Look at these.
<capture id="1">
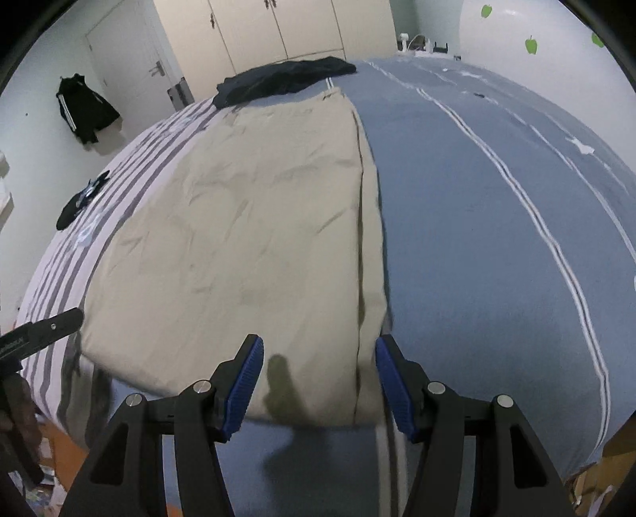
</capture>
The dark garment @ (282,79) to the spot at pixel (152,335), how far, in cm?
72.7 centimetres.
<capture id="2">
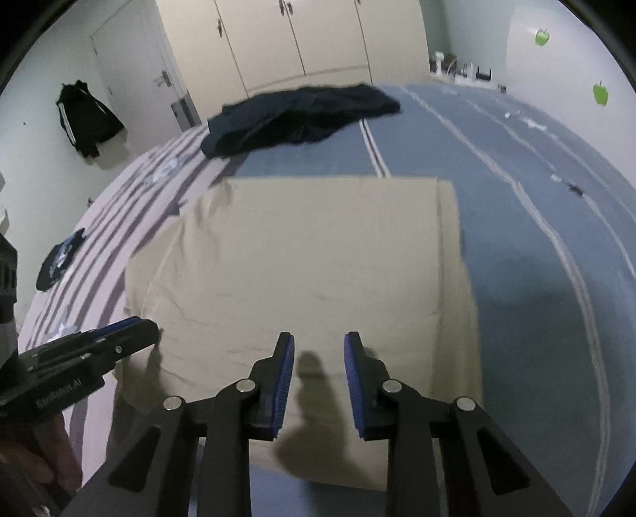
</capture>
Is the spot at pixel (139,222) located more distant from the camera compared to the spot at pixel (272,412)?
Yes.
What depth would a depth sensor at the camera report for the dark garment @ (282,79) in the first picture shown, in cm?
54.7 centimetres.
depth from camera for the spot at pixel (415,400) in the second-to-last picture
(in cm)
6.7 centimetres.
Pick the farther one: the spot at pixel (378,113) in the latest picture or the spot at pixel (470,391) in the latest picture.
The spot at pixel (378,113) in the latest picture.
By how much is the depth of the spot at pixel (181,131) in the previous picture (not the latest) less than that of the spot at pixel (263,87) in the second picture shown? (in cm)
60.2 centimetres.
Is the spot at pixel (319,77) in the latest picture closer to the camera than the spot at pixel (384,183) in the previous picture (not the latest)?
No.
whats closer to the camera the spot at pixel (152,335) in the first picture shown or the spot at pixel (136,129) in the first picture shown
The spot at pixel (152,335) in the first picture shown.
